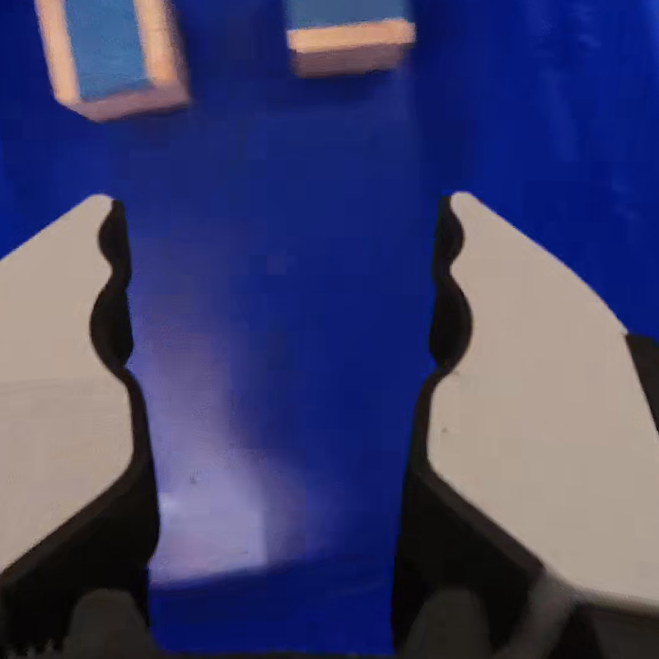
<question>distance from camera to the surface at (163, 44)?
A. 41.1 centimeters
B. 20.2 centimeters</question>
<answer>B</answer>
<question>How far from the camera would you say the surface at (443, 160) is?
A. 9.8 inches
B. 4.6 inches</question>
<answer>A</answer>
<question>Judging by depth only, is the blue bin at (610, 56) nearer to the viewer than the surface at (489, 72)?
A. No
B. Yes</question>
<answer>B</answer>
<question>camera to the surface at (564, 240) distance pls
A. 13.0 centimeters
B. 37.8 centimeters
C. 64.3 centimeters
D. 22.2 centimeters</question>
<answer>D</answer>
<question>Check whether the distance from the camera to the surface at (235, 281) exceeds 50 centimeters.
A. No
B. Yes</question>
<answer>A</answer>
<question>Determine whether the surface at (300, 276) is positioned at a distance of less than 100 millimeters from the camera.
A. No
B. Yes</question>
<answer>A</answer>
